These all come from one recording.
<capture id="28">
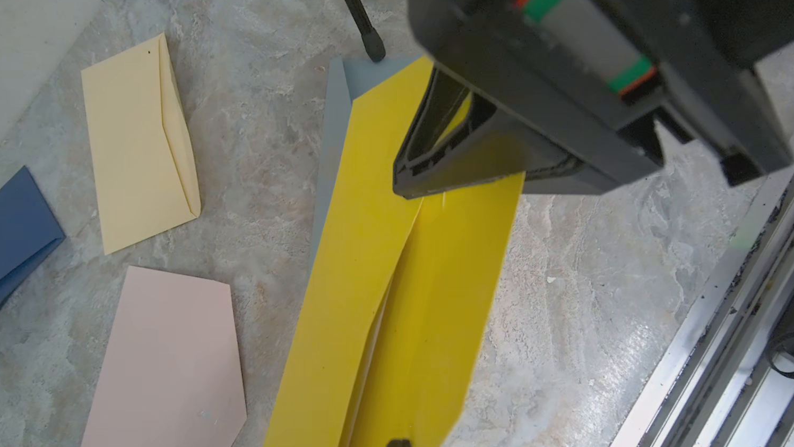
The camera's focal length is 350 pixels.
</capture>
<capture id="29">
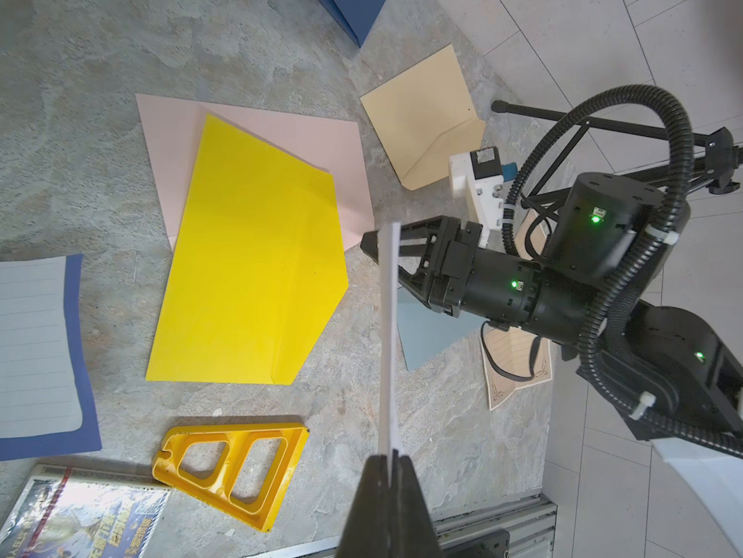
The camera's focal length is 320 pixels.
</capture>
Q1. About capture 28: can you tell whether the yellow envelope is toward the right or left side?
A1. left

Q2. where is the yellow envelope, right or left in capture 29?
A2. left

